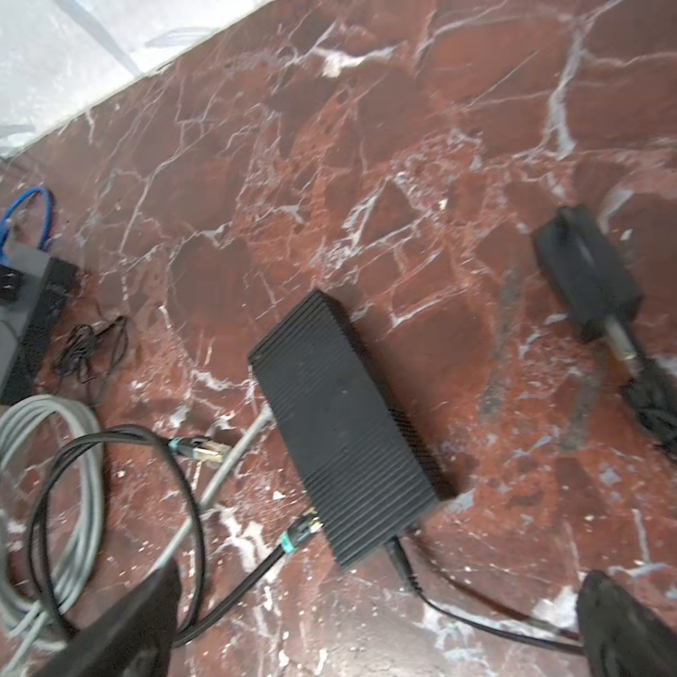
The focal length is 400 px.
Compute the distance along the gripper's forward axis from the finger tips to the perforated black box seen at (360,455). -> 4.2 in
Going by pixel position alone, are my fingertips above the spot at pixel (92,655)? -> yes
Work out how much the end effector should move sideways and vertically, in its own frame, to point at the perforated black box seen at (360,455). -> left 0.2 in, down 2.0 in
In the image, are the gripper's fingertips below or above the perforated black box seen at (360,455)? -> below
